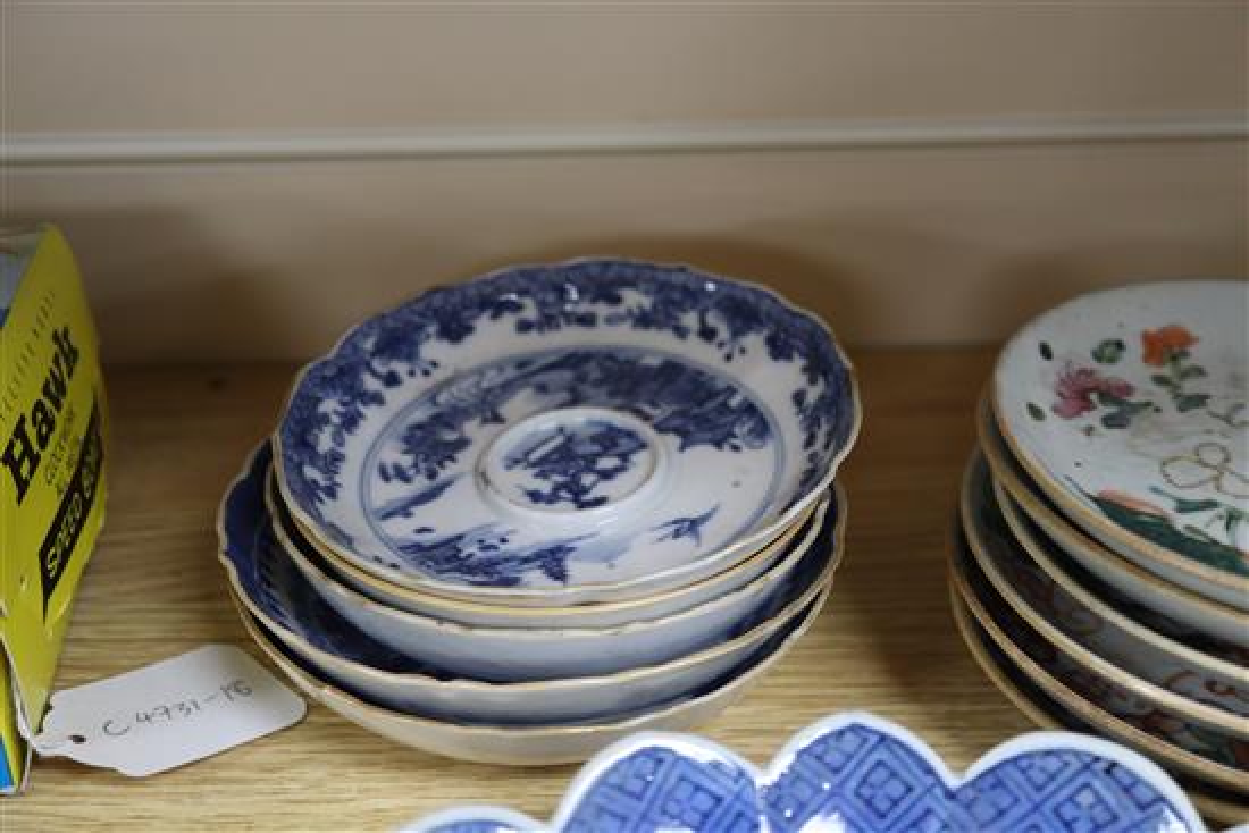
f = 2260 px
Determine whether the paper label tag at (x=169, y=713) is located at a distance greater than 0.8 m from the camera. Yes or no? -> No.
